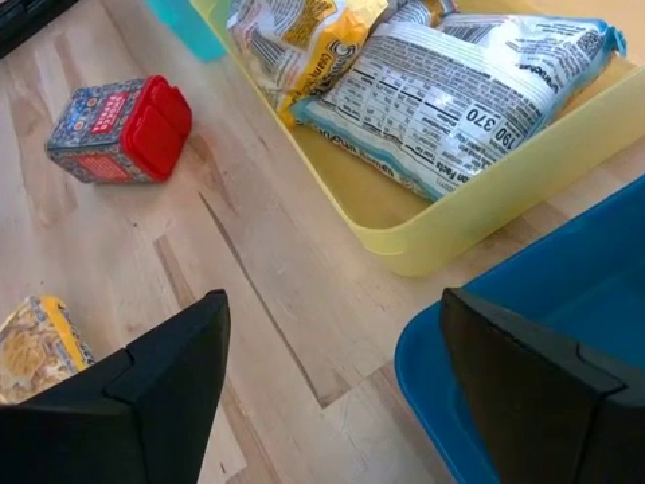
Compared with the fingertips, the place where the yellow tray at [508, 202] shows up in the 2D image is higher.
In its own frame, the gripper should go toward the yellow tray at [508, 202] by 7.8 cm to the right and 0.5 cm up.
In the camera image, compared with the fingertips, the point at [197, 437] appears lower.
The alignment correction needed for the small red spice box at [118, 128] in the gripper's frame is 13.2 cm to the left and 2.3 cm up.
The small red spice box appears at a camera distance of 28.6 cm.
